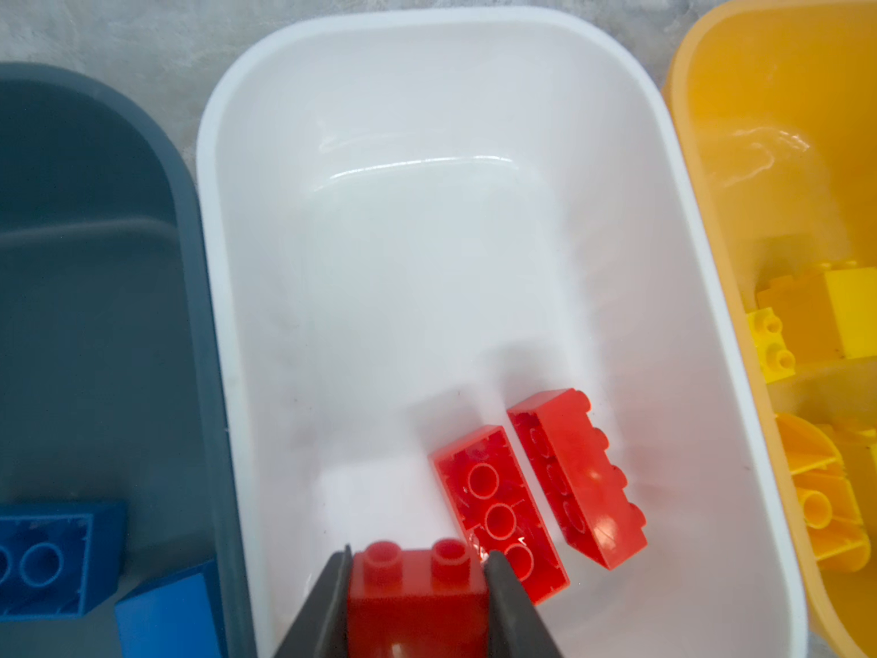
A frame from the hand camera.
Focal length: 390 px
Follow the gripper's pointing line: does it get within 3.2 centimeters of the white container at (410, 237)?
No.
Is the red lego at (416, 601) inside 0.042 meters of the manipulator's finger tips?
Yes.
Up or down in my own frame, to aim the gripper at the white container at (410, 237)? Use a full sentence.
For pointing at the white container at (410, 237), the required vertical shift in the gripper's frame is up.
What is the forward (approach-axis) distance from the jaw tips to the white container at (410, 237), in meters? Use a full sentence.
The axial distance from the jaws to the white container at (410, 237) is 0.128 meters.
